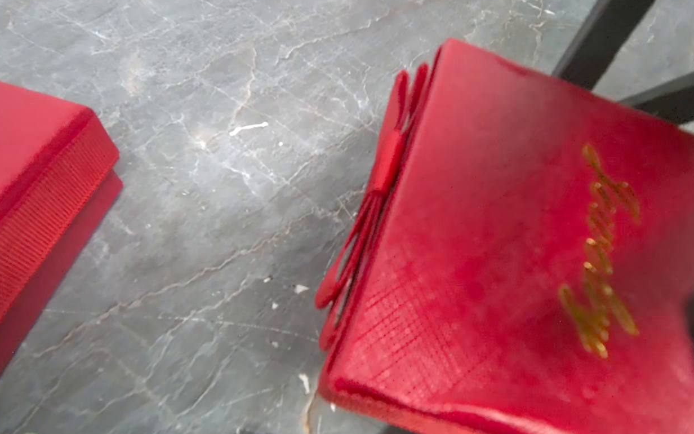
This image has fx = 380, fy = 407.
How far away does pixel <537, 341> sit from the point where this was shot? (Unit: cm) Roughly is fine. Return JSON.

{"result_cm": 6}

Tell me the distance between the camera and pixel <99, 196>. (Unit: cm) Roughly is fine. Return JSON.

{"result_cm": 12}

From this vantage point, how far off is pixel <570, 186>? (Unit: cm) Roughly is fine. Return JSON.

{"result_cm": 8}

What is the depth value of pixel <513, 216>? (Unit: cm) Roughly is fine. Return JSON.

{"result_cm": 8}

Which one is deeper in the image, pixel <308, 332> or pixel <237, 138>? Return JSON.

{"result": "pixel <237, 138>"}

Give me the depth of pixel <643, 222>. (Unit: cm) Roughly is fine. Return JSON.

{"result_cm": 8}

